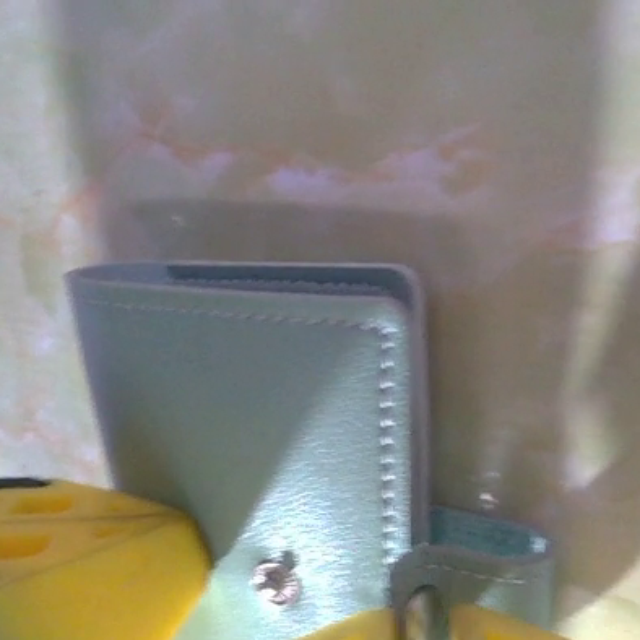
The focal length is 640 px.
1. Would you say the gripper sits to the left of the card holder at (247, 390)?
nope
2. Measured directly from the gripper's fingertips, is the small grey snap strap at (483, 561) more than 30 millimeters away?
nope
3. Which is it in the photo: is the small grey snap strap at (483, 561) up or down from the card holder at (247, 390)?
down
